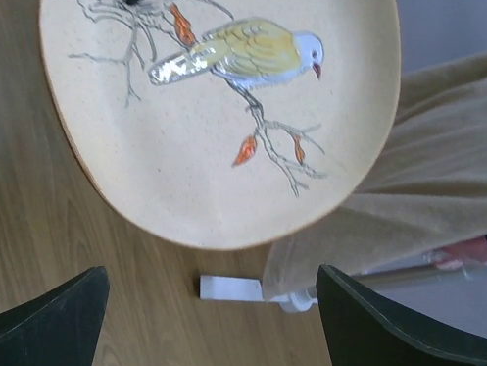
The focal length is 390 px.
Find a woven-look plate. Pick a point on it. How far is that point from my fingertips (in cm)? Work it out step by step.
Where the fingertips would meet: at (210, 274), depth ≈ 14.9 cm
Woven-look plate: at (226, 111), depth ≈ 22.3 cm
Ahead = object depth - fingertip depth = 22.3 - 14.9 = 7.4 cm
Right of the fingertips ≈ 0.7 cm
Down from the fingertips ≈ -8.5 cm
Total distance = √(ahead² + right² + down²) = √(7.4² + 0.7² + (-8.5)²) = 11.3 cm
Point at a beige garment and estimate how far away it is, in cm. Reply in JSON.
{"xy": [453, 177], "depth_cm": 32.2}
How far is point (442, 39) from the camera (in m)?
0.612
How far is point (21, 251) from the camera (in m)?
0.365
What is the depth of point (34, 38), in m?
0.409
